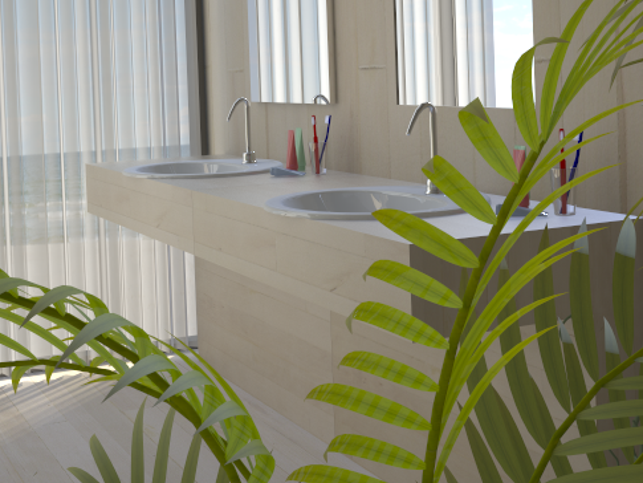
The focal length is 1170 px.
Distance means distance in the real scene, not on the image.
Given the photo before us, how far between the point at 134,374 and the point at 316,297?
184 centimetres

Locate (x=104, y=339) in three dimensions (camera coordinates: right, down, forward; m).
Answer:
(-0.14, 0.06, 0.75)

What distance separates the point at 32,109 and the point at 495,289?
8.33 feet

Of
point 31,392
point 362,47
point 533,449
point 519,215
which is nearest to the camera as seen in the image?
point 519,215

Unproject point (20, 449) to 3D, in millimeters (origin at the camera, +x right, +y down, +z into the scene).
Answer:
(-885, 603, 3588)

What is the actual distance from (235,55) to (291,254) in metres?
1.85

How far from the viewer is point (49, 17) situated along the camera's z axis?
166 inches

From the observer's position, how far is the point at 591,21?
7.82 feet

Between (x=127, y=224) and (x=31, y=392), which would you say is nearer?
(x=127, y=224)

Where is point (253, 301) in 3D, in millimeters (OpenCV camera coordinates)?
(-223, 195, 3948)

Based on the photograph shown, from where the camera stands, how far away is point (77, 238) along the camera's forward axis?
437 centimetres

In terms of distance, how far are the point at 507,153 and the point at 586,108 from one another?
1.89 metres

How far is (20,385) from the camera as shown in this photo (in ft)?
14.1

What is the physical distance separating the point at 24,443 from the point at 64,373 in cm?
82

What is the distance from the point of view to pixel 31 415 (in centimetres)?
392

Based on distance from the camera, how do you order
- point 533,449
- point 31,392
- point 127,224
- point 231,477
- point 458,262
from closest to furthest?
point 458,262
point 231,477
point 533,449
point 127,224
point 31,392

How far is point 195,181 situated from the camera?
3.43 m

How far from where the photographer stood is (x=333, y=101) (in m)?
3.53

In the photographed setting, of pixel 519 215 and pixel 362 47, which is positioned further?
pixel 362 47

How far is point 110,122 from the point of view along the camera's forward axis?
4.35 m

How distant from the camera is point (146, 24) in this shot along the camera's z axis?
4376 millimetres

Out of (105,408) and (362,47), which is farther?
(105,408)

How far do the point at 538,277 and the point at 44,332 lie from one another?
1.22ft
